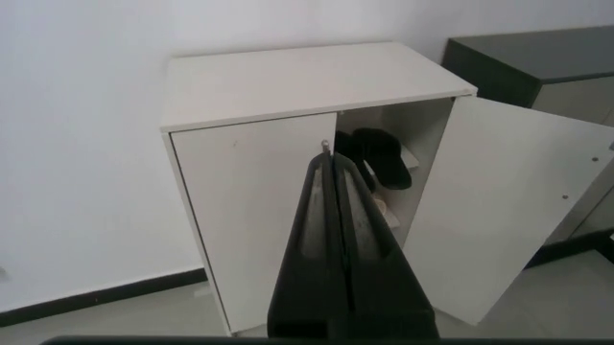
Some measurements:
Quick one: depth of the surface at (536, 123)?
20.8 in
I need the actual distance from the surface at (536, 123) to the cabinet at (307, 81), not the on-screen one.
15.6 in
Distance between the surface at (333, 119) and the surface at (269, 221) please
9.3 in
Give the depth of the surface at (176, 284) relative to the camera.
42.6 in
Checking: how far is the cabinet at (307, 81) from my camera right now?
21.6 in
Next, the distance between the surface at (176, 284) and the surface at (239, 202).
27.9 in
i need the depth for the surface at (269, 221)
23.7 in
